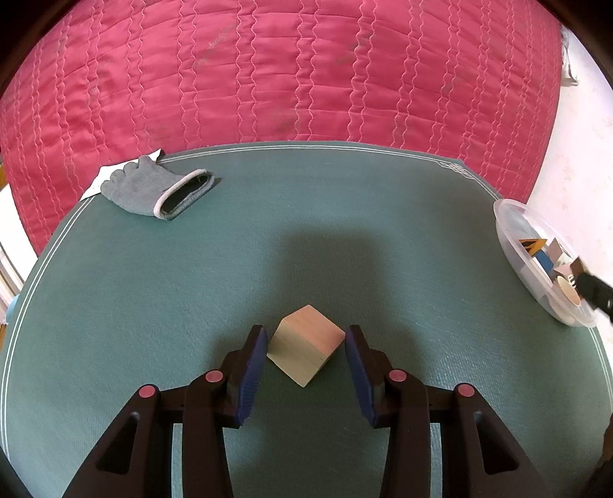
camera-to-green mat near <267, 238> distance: 196 mm.
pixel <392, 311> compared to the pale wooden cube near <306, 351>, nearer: The pale wooden cube near <306, 351>.
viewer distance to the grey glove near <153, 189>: 217 mm.
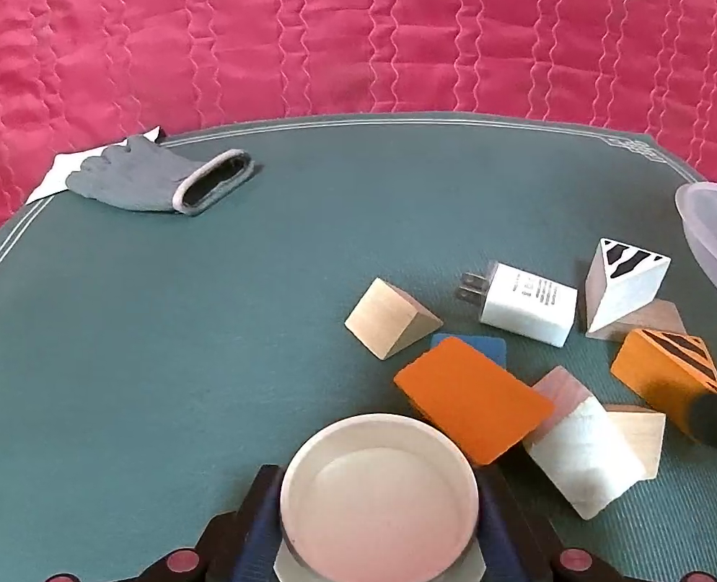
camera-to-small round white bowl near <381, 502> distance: 101 mm.
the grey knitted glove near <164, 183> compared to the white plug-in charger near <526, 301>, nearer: The white plug-in charger.
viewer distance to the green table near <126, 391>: 183 mm.
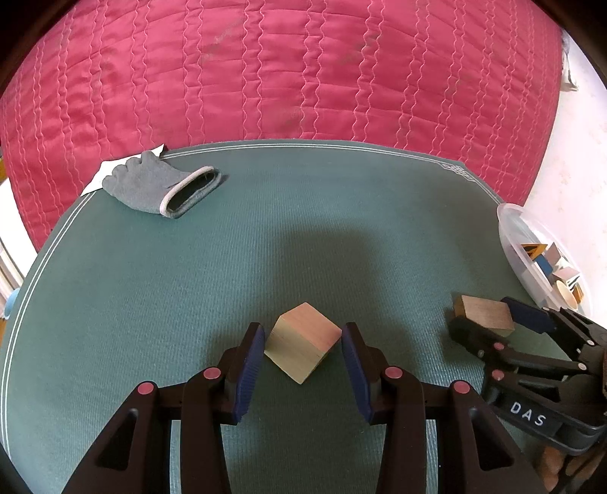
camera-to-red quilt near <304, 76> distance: 296 mm.
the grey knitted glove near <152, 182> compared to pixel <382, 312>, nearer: Pixel <382, 312>.
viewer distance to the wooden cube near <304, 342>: 111 mm.
